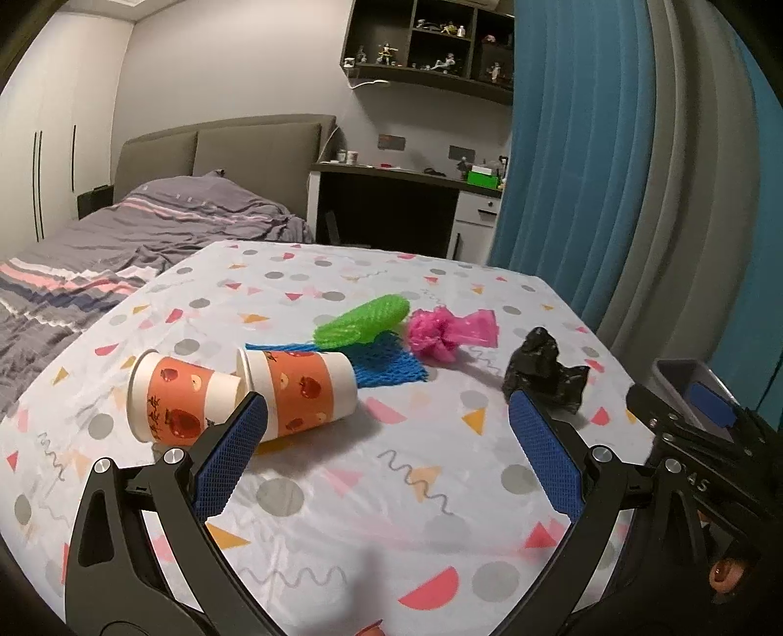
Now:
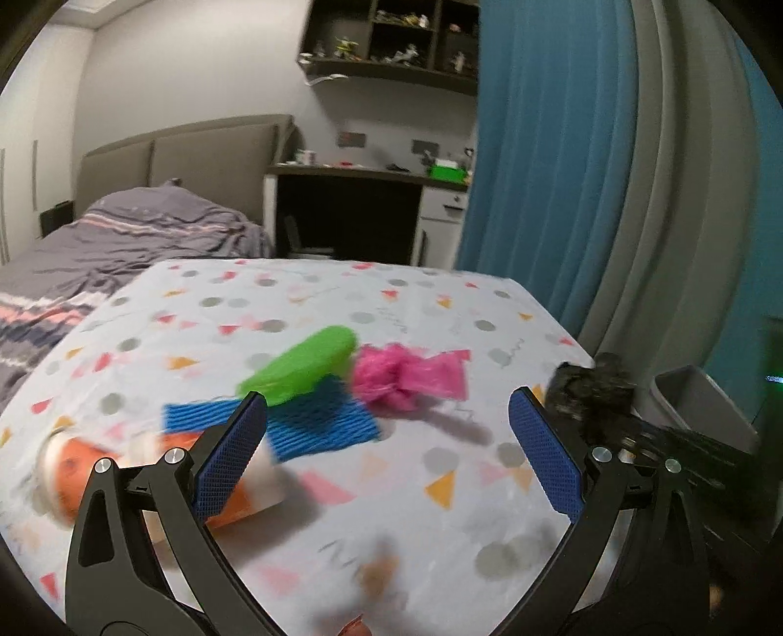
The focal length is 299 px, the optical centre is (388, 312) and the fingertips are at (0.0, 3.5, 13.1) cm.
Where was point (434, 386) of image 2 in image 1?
[473, 336]
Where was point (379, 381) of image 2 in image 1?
[428, 334]
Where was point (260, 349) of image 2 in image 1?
[323, 312]
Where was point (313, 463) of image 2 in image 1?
[374, 392]
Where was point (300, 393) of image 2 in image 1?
[362, 342]
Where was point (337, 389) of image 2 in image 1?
[393, 341]
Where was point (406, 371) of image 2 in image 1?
[450, 328]
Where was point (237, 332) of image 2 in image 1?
[301, 298]
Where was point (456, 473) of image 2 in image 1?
[486, 410]
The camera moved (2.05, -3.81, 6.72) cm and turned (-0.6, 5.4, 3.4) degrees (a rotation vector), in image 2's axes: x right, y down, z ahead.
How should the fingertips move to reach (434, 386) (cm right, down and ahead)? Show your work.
Same point in image 1: (473, 336)
Lens distortion: small
With the camera's turn undone = (473, 336) rotated by (0.6, -5.4, -3.4) degrees = (444, 328)
Disparity in y = 328 - 386 = -58 px
Pixels from centre = 328 - 312 = 16 px
Depth = (focal length * move down - pixels from centre * move ahead) / disparity = (299 * (-3.81) - 16 * 6.72) / (-58) = (-1139.19 - 107.52) / (-58) = -1246.71 / (-58) = 21.5 cm
Right of the camera ~ 3.4 cm
Down from the camera ~ 5.5 cm
From the fingertips = (right, down, depth) - fingertips = (3.4, 5.5, 21.5) - (0.0, 3.5, 13.1) = (3.4, 2.0, 8.4) cm
Would the fingertips close on that exact spot? no
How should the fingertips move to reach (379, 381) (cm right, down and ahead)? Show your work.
Same point in image 1: (428, 334)
Lens distortion: small
With the camera's turn undone = (428, 334) rotated by (0.6, -5.4, -3.4) degrees = (401, 329)
Disparity in y = 329 - 381 = -52 px
Pixels from centre = 329 - 312 = 17 px
Depth = (focal length * move down - pixels from centre * move ahead) / disparity = (299 * (-3.81) - 17 * 6.72) / (-52) = (-1139.19 - 114.24) / (-52) = -1253.43 / (-52) = 24.1 cm
Right of the camera ~ -0.8 cm
Down from the camera ~ 5.7 cm
From the fingertips = (right, down, depth) - fingertips = (-0.8, 5.7, 24.1) - (0.0, 3.5, 13.1) = (-0.8, 2.2, 11.0) cm
Would the fingertips close on that exact spot? no
